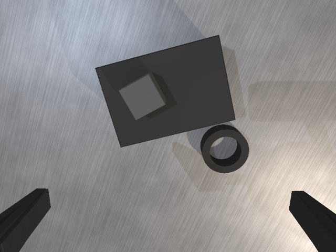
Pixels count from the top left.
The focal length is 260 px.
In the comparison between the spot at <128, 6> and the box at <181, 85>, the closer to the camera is the box at <181, 85>.
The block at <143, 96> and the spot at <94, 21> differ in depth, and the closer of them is the block at <143, 96>.
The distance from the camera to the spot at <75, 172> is 29 cm.
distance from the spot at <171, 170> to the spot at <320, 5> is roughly 22 cm
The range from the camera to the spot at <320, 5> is 24 cm.
